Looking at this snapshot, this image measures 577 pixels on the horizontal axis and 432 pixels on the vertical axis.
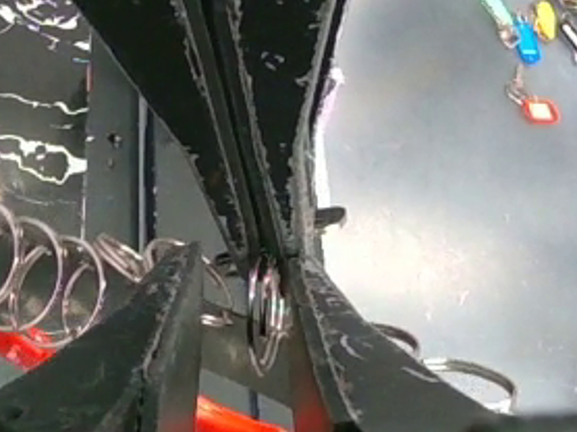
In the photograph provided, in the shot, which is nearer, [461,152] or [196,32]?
[196,32]

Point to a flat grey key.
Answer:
[231,347]

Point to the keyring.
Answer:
(266,304)

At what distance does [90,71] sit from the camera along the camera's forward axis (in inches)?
19.33

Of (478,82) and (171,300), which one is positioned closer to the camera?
(171,300)

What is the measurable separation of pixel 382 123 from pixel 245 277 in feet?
1.574

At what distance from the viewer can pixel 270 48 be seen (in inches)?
4.36

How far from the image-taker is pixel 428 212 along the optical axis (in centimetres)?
60.7

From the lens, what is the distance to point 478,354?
0.577 m

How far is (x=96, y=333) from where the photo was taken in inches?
3.83

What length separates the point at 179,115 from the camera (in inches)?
4.84

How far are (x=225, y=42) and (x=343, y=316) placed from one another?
0.134ft

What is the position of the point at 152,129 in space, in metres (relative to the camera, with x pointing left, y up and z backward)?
(0.085, 0.054, -0.501)

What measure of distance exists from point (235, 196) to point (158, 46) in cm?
3.4

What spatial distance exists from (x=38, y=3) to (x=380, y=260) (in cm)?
28.1

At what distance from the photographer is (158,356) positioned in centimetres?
9.5

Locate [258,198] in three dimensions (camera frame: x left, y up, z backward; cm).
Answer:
(0.5, 0.3, -13.8)

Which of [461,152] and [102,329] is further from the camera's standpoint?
[461,152]

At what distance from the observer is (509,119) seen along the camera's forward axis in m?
0.716
